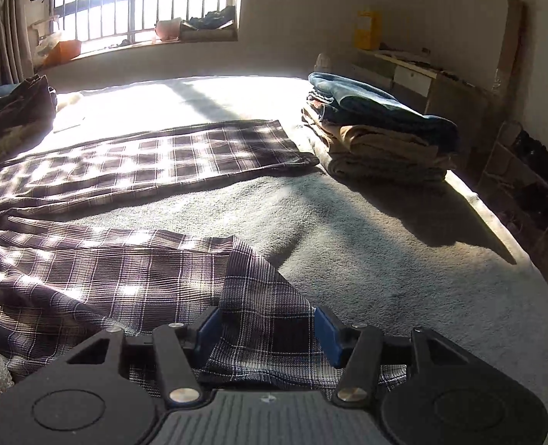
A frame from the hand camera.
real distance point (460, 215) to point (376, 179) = 15.5cm
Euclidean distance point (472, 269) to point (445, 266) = 5.0cm
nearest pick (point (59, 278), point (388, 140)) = Point (59, 278)
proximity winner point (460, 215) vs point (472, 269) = Point (472, 269)
